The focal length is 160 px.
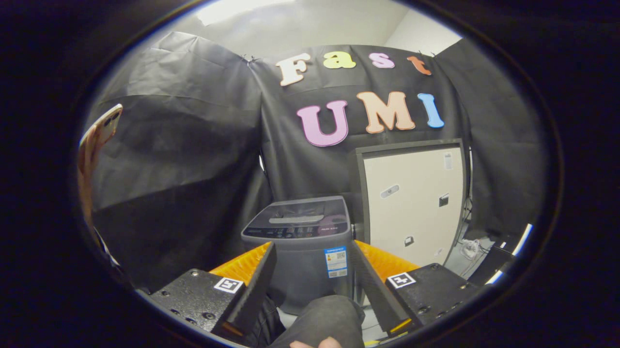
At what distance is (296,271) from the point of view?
0.520 feet

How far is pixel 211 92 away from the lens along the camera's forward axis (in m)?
0.169

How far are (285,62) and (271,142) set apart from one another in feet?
0.747

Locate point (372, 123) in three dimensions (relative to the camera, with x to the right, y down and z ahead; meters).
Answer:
(0.103, -0.116, 0.252)

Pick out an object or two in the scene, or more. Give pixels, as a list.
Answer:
- dark cloth (322, 319)

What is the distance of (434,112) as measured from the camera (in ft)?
0.770

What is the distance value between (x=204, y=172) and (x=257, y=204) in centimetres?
11.6

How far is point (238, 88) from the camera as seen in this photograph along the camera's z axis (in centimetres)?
22.0

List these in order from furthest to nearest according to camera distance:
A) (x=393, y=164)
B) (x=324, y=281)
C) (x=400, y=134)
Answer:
(x=400, y=134) → (x=324, y=281) → (x=393, y=164)

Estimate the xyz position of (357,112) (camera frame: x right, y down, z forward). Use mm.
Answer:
(79, -140, 256)

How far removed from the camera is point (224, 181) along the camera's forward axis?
8.04 inches

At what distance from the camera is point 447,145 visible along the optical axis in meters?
0.115

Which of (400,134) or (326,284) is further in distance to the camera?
(400,134)

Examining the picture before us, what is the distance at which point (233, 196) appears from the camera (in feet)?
0.725

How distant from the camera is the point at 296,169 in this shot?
0.287m

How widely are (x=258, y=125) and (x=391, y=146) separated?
0.236 m

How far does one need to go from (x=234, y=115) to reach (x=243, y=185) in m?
0.131

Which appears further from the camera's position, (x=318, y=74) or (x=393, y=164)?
(x=318, y=74)
